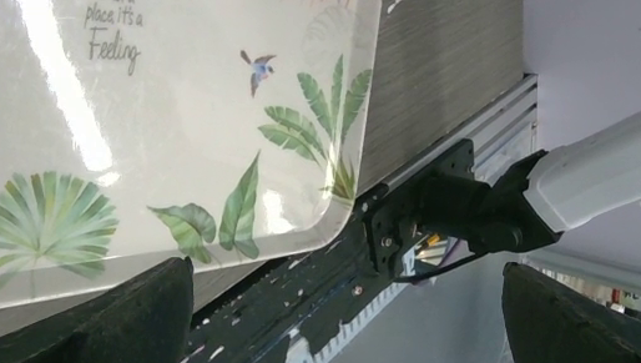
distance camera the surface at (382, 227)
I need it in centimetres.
about 51.1 centimetres

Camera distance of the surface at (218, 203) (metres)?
about 0.366 metres

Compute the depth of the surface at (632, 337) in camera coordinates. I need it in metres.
about 0.082 metres

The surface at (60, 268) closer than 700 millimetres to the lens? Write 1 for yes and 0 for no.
1

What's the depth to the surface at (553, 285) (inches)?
about 4.4 inches

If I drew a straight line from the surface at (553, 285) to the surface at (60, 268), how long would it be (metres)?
about 0.262 metres

